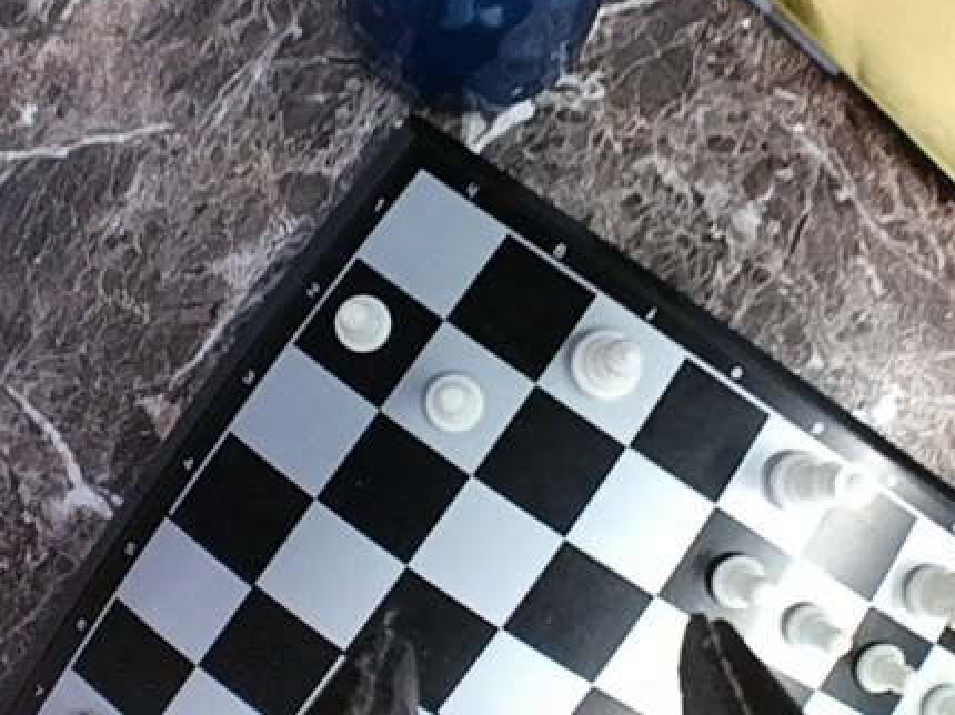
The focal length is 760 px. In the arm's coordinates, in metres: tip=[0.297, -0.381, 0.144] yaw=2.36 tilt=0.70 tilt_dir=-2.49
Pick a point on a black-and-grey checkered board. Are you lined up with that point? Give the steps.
Black-and-grey checkered board: pixel (538, 547)
Spot straight below the gripper: (503, 561)
Error right in the picture ≈ 0.010 m
Error up in the picture ≈ 0.004 m
Picture right, in the arm's axes = (cos(yaw), sin(yaw)) = (cos(2.36), sin(2.36)) = (-0.710, 0.704)
Picture up, in the arm's axes = (-sin(yaw), cos(yaw)) = (-0.704, -0.710)
Move = error right × picture right + error up × picture up = 0.010 × (-0.710, 0.704) + 0.004 × (-0.704, -0.710) = (-0.010, 0.004) m
New position = tip + move = (0.297, -0.381) + (-0.010, 0.004) = (0.287, -0.377) m
Distance to move = √((-0.010)² + 0.004²) = 0.011 m
Lined up (within 0.02 m)? 0.011 < 0.02, so yes
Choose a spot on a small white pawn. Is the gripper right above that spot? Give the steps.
Small white pawn: pixel (942, 707)
Spot straight below the gripper: (503, 561)
Error right in the picture ≈ 0.139 m
Error up in the picture ≈ -0.062 m
Picture right, in the arm's axes = (cos(yaw), sin(yaw)) = (cos(2.36), sin(2.36)) = (-0.710, 0.704)
Picture up, in the arm's axes = (-sin(yaw), cos(yaw)) = (-0.704, -0.710)
Move = error right × picture right + error up × picture up = 0.139 × (-0.710, 0.704) + (-0.062) × (-0.704, -0.710) = (-0.055, 0.142) m
New position = tip + move = (0.297, -0.381) + (-0.055, 0.142) = (0.242, -0.239) m
Distance to move = √((-0.055)² + 0.142²) = 0.152 m
Lined up (within 0.02 m)? 0.152 ≥ 0.02, so no
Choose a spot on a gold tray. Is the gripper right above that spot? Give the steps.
Gold tray: pixel (953, 9)
Spot straight below the gripper: (503, 561)
Error right in the picture ≈ 0.190 m
Error up in the picture ≈ 0.199 m
Picture right, in the arm's axes = (cos(yaw), sin(yaw)) = (cos(2.36), sin(2.36)) = (-0.710, 0.704)
Picture up, in the arm's axes = (-sin(yaw), cos(yaw)) = (-0.704, -0.710)
Move = error right × picture right + error up × picture up = 0.190 × (-0.710, 0.704) + 0.199 × (-0.704, -0.710) = (-0.275, -0.008) m
New position = tip + move = (0.297, -0.381) + (-0.275, -0.008) = (0.022, -0.389) m
Distance to move = √((-0.275)² + (-0.008)²) = 0.275 m
Lined up (within 0.02 m)? 0.275 ≥ 0.02, so no
